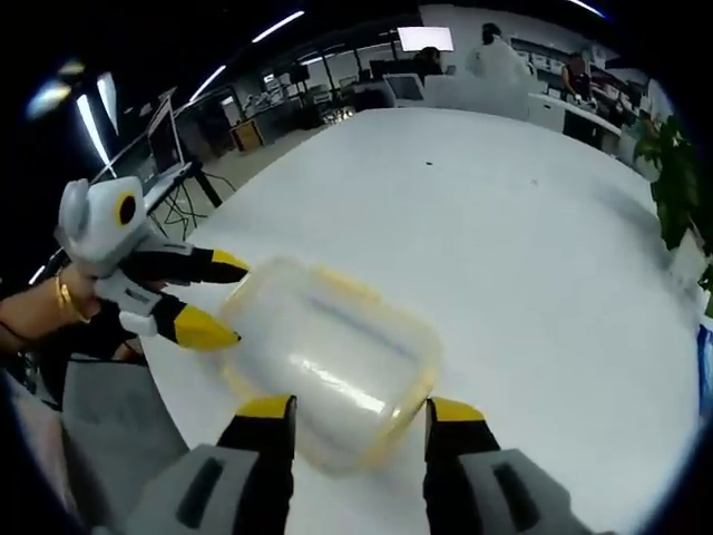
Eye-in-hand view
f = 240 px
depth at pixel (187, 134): 339.6 centimeters
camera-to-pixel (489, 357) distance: 17.7 centimeters
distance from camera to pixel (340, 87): 338.4 centimeters
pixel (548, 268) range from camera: 20.8 centimeters
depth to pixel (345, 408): 15.4 centimeters
